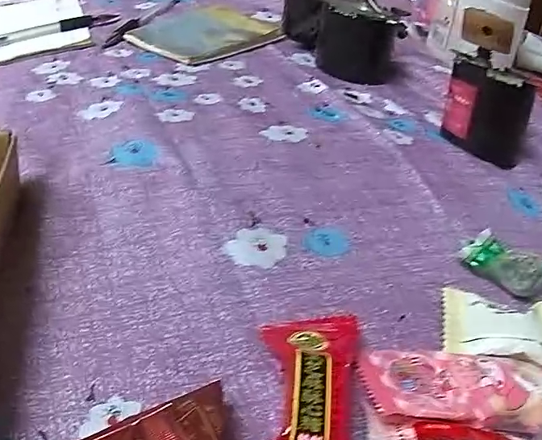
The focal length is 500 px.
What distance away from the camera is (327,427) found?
13.2 centimetres

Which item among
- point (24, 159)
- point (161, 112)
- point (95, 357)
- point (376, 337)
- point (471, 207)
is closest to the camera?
point (95, 357)

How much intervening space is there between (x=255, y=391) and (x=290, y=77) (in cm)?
25.1

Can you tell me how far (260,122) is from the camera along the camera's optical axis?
287 mm

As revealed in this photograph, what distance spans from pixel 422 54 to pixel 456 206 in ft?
0.805

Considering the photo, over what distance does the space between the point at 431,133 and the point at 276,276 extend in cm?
17.4

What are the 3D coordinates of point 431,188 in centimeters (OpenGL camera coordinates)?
(8.8, 2.1, -26.3)

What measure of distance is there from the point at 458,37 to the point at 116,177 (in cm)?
34.4

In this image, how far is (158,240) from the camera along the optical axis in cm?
20.2

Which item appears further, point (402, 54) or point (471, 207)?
point (402, 54)

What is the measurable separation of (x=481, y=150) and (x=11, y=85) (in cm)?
31.3

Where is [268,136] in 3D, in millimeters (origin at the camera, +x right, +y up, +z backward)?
(0, 47, -276)

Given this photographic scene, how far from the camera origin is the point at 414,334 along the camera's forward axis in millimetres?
188

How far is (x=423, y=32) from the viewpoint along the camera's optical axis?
0.474 metres

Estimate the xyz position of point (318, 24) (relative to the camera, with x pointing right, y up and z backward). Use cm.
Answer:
(4.2, 15.2, -36.2)

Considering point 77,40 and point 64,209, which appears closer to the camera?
point 64,209

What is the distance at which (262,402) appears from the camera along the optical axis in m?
0.155

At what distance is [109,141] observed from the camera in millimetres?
256

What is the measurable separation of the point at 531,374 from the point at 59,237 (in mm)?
197

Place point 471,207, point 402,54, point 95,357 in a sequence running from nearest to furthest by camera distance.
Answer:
point 95,357
point 471,207
point 402,54

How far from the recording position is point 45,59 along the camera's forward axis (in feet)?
1.142

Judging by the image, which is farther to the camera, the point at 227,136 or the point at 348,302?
the point at 227,136

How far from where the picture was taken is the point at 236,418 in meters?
0.149
